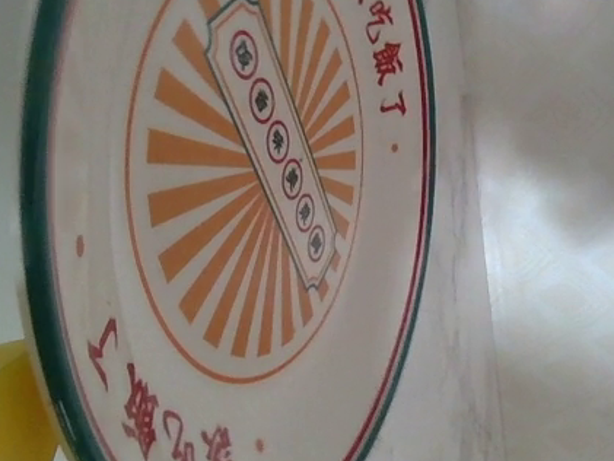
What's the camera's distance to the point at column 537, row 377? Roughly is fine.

16 in

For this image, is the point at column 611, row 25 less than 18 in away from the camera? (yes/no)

Yes

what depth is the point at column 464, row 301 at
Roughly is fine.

14 in

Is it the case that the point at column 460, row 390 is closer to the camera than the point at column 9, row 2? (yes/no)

No

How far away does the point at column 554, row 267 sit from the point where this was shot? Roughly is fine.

14 in

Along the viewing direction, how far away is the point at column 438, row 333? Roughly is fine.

13 in

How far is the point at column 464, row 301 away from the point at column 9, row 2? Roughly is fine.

12 in

